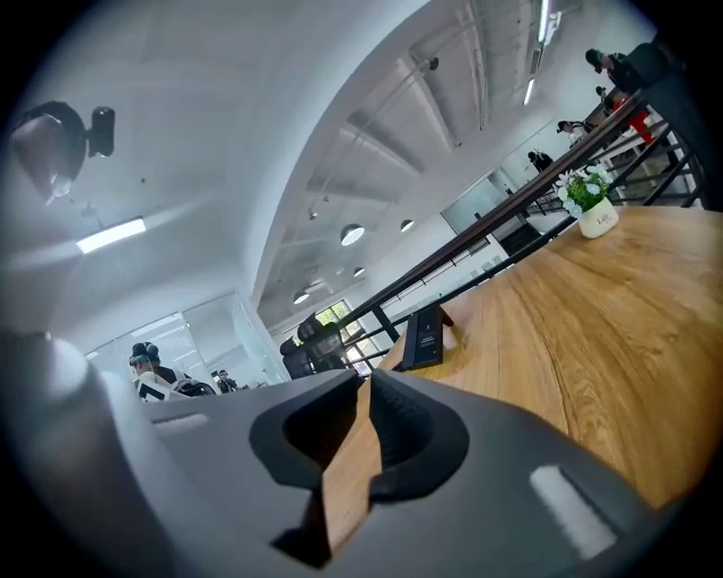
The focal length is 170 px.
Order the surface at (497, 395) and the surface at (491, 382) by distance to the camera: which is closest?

surface at (497, 395)

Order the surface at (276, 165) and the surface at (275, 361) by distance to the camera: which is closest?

surface at (276, 165)

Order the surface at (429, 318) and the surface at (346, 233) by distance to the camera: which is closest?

surface at (429, 318)

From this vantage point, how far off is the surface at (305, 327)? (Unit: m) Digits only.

1.46

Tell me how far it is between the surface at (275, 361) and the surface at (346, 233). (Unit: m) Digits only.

2.60

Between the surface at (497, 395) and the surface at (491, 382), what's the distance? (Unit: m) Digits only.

0.04

